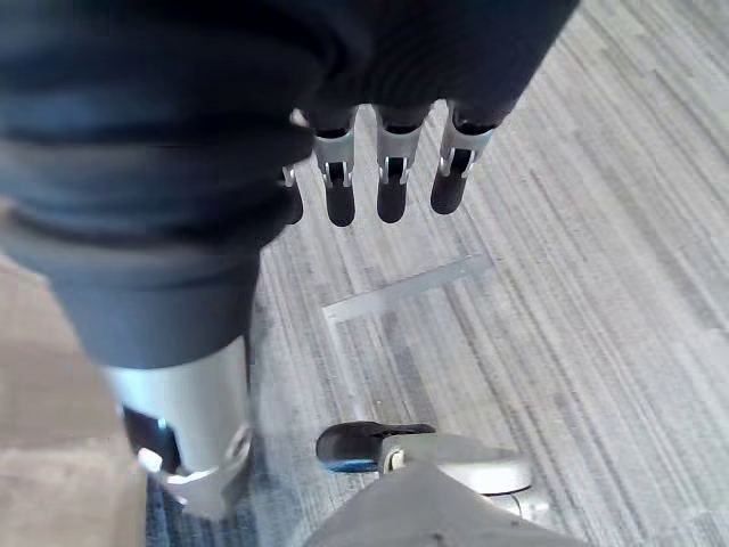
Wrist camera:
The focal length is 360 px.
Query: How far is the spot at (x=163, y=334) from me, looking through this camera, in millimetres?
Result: The spot at (x=163, y=334) sits about 61 mm away.
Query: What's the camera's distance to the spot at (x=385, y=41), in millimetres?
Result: About 61 mm from the camera.
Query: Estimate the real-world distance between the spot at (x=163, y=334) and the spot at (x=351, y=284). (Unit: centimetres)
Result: ~54.5 cm
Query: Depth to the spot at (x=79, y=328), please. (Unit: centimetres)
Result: Roughly 6.1 cm from the viewpoint.
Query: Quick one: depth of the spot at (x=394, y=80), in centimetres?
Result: About 7.0 cm from the camera.
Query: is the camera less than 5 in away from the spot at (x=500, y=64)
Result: Yes
